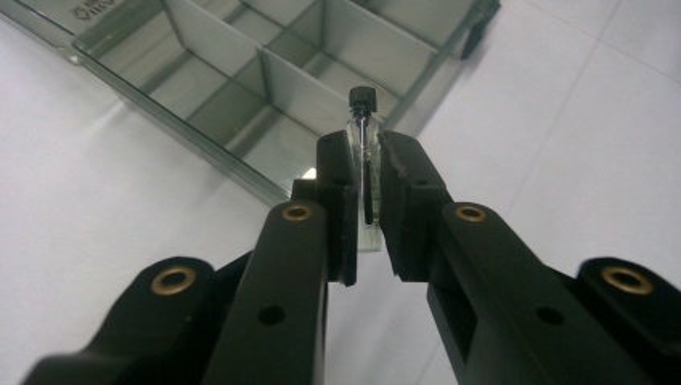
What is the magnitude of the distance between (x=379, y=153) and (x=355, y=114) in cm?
1.5

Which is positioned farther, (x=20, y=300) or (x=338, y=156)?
(x=20, y=300)

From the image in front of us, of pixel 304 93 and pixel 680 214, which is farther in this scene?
pixel 680 214

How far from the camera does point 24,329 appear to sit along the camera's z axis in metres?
0.141

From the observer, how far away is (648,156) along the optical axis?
20.2 cm

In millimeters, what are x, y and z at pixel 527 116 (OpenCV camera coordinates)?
(110, -45, 204)

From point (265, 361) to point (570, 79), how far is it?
25.1 cm

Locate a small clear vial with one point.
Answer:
(363, 151)

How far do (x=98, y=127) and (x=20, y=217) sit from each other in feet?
0.176

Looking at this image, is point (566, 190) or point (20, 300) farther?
point (566, 190)

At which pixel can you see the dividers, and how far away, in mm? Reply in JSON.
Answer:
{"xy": [281, 72], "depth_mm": 158}

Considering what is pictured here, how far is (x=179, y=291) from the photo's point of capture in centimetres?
6.1

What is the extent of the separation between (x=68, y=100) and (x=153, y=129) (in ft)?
0.160

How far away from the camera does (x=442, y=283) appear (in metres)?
0.084

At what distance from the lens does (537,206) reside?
18.3 cm

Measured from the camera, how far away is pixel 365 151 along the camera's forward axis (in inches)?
4.21

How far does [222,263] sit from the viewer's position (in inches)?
6.20

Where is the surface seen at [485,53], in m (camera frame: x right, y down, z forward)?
(0.092, -0.088, 0.220)

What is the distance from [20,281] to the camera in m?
0.148
